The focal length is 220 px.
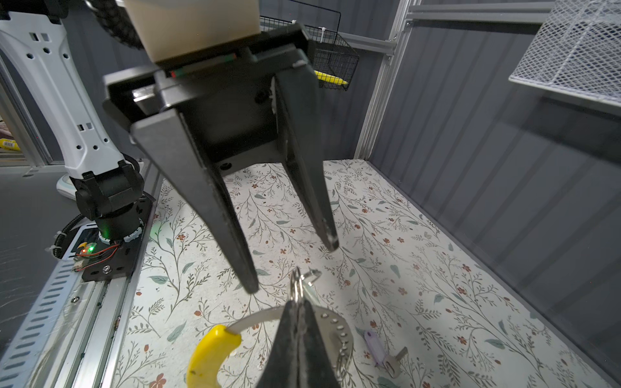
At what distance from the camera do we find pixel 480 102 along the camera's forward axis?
0.527 meters

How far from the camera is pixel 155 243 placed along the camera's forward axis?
0.436 metres

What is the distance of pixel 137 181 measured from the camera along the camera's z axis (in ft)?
1.274

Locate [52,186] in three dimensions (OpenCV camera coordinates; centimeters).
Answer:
(-59.3, -0.6, 52.1)

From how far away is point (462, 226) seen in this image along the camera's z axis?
588mm

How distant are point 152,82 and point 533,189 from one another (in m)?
0.657

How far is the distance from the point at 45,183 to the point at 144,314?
0.466 meters

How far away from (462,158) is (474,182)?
6.5 centimetres

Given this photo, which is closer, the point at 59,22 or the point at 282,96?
the point at 282,96

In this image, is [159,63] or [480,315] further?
[480,315]

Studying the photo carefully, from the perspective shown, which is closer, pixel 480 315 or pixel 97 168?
pixel 97 168

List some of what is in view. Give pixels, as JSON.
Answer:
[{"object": "keyring", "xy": [212, 349]}]

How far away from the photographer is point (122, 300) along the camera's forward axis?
35.3cm

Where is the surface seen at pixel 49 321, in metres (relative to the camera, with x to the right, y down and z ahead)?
(-0.356, 0.177, 0.309)

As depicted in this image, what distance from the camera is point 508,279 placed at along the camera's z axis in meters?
0.500

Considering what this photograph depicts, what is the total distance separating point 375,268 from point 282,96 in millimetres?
447

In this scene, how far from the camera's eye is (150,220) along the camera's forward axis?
484 millimetres

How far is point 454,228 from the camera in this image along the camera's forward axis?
610mm
